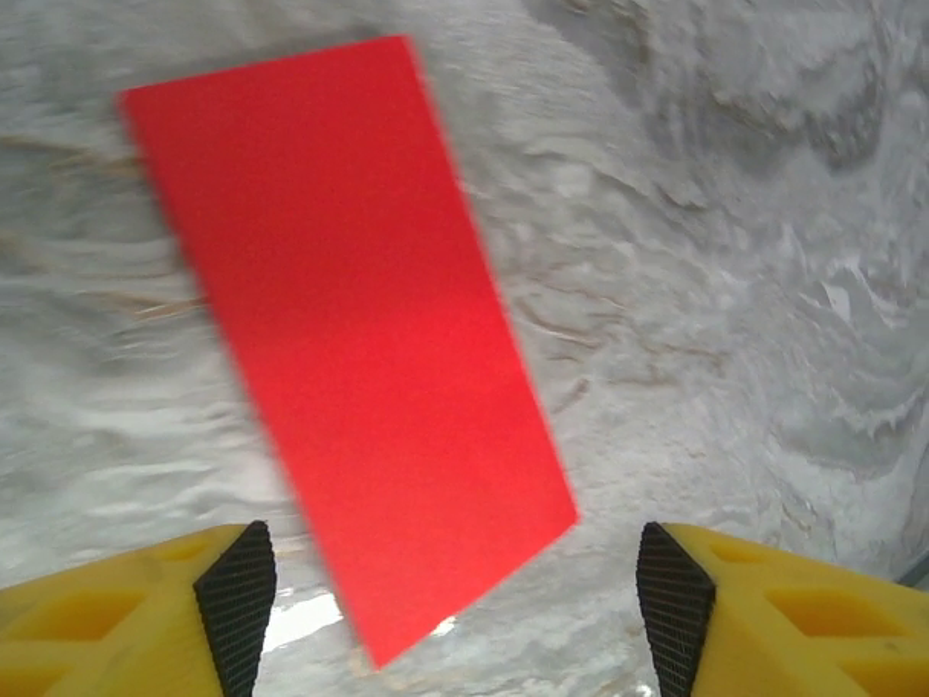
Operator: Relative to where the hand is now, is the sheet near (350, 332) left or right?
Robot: left
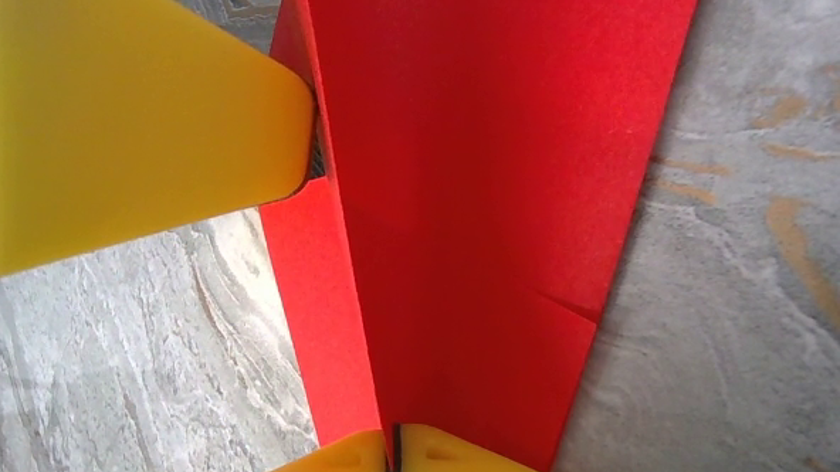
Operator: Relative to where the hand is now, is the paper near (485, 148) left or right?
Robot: right
